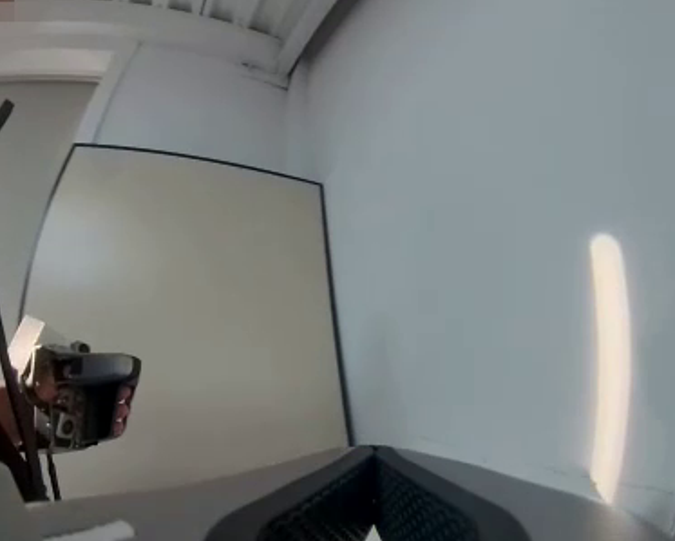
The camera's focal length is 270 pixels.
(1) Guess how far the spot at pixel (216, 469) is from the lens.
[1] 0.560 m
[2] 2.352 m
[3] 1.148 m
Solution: 1
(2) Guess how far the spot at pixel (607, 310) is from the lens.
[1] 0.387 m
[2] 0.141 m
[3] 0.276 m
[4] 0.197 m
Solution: 3
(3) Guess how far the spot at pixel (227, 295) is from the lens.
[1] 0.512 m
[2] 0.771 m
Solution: 2
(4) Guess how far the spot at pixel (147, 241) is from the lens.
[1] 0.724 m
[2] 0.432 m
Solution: 1
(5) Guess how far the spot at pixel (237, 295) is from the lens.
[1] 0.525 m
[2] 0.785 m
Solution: 2
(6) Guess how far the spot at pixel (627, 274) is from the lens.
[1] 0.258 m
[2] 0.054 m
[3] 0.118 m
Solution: 1
